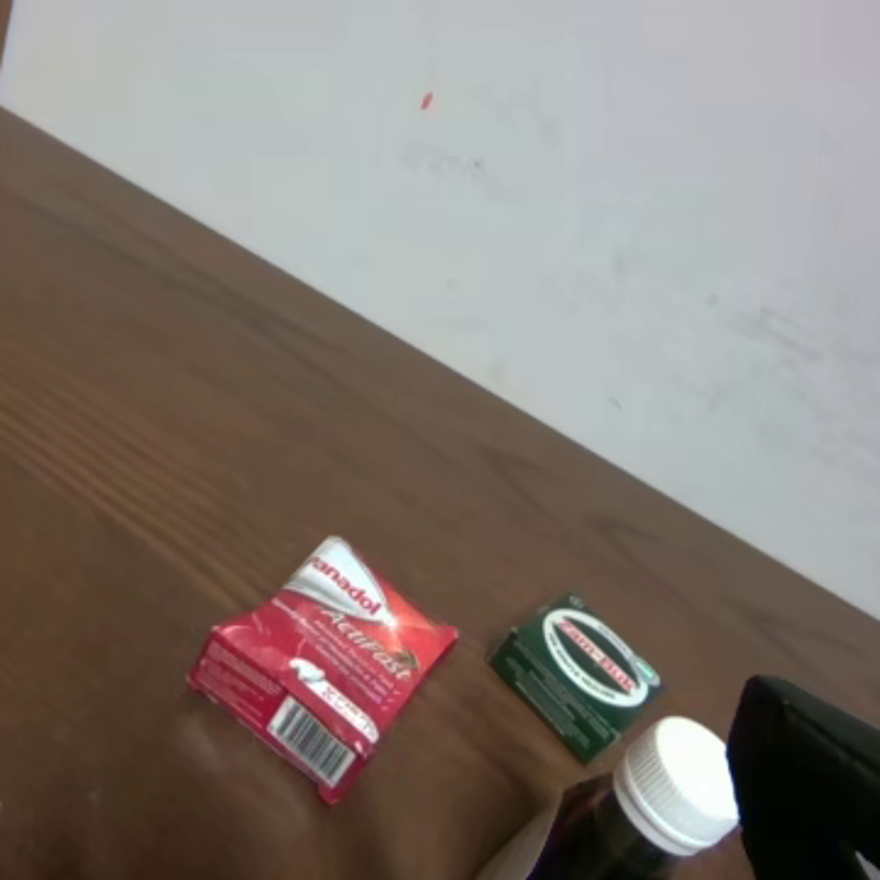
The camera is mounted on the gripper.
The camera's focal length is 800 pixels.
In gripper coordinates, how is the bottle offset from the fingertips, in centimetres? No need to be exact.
8 cm right / 11 cm down / 7 cm forward
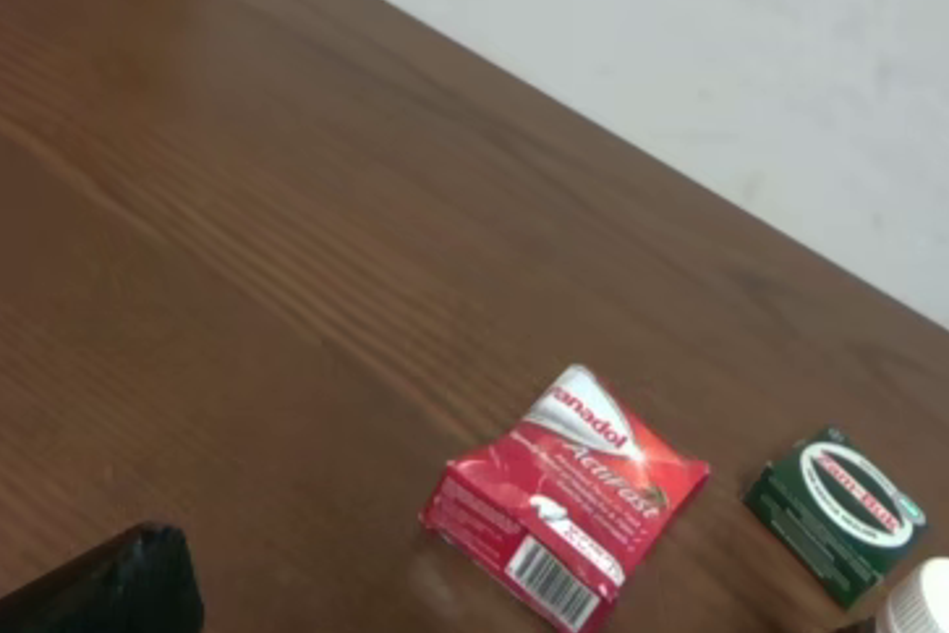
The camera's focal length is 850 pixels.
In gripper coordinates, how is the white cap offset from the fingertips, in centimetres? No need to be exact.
9 cm right / 10 cm down / 7 cm forward
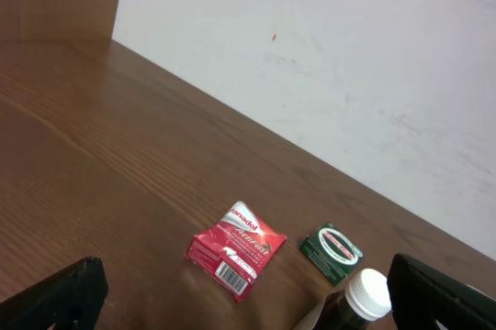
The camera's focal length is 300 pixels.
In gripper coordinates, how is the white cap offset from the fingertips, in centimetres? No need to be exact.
9 cm right / 9 cm down / 7 cm forward
